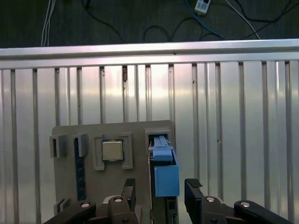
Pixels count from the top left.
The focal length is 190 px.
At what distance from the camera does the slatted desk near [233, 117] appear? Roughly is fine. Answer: 316 mm.
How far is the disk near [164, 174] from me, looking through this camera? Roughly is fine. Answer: 158 mm.
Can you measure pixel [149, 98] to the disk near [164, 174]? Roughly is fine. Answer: 182 mm.
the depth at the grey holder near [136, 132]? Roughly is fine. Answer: 310 mm.
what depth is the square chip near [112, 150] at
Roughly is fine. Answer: 299 mm.
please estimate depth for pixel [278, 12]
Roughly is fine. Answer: 1148 mm.
